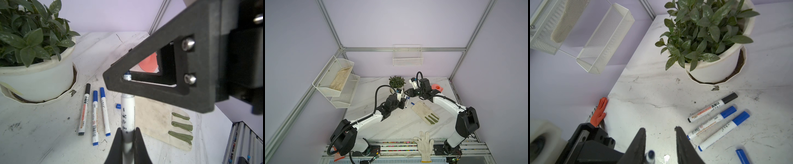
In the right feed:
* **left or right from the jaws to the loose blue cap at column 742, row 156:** Right
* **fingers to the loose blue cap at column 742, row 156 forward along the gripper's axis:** 3.7 centimeters
